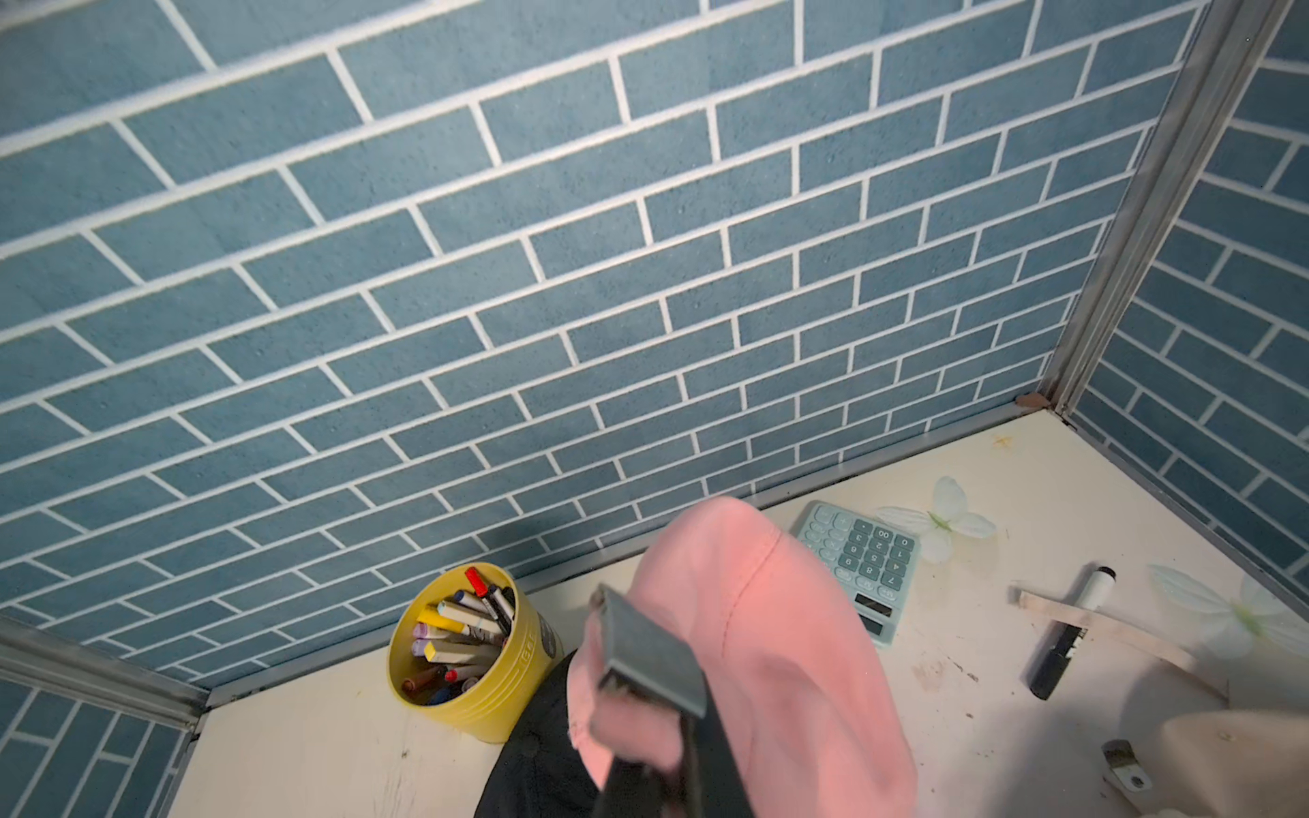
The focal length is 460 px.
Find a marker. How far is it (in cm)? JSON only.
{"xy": [1097, 589], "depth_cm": 45.1}
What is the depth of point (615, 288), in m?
0.400
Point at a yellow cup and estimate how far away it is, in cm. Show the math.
Position in the image: (484, 711)
Endpoints: (408, 606), (534, 691)
Size in pixels = sqrt((534 - 408)^2 + (691 - 606)^2) = 152 px
Actual size ≈ 13.6 cm
Depth = focal length * actual size / size in pixels = 460 * 13.6 / 152 = 41.2 cm
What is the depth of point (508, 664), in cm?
38.2
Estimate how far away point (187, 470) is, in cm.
40.8
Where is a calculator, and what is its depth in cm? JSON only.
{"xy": [870, 552], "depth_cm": 51.1}
